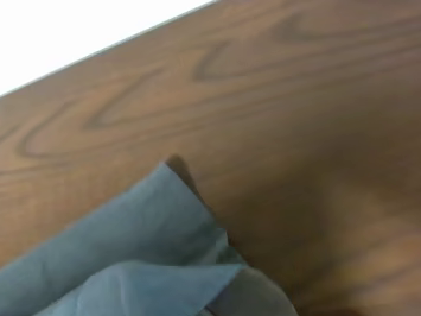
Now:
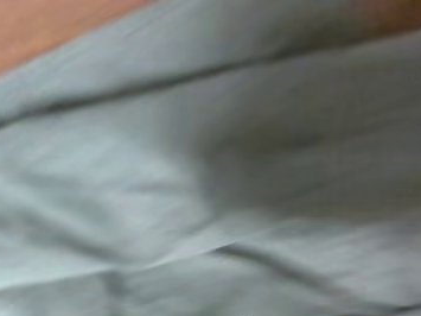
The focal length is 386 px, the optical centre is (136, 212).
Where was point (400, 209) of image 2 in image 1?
[303, 308]
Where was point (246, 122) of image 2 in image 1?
[210, 261]
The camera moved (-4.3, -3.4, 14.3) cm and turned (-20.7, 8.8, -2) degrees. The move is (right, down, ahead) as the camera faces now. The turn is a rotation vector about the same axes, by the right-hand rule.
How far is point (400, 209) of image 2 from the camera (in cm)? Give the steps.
In image 1: (303, 308)
Lens distortion: small
With the camera's turn undone = (303, 308) rotated by (20.7, -8.8, 2) degrees = (232, 169)
Disparity in x = 232 − 400 = -168 px
Pixels from centre = 232 − 136 = 96 px
Depth = (focal length × move right − pixels from centre × move ahead) ÷ disparity = (386 × (-4.3) − 96 × 14.3) ÷ (-168) = (-1659.8 − 1372.8) ÷ (-168) = -3032.6 ÷ (-168) = 18.1 cm
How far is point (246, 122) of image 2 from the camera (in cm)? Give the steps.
In image 1: (210, 261)
Lens distortion: small
With the camera's turn undone = (210, 261) rotated by (20.7, -8.8, 2) degrees = (151, 121)
Disparity in x = 151 − 246 = -95 px
Pixels from centre = 151 − 136 = 15 px
Depth = (focal length × move right − pixels from centre × move ahead) ÷ disparity = (386 × (-4.3) − 15 × 14.3) ÷ (-95) = (-1659.8 − 214.5) ÷ (-95) = -1874.3 ÷ (-95) = 19.7 cm
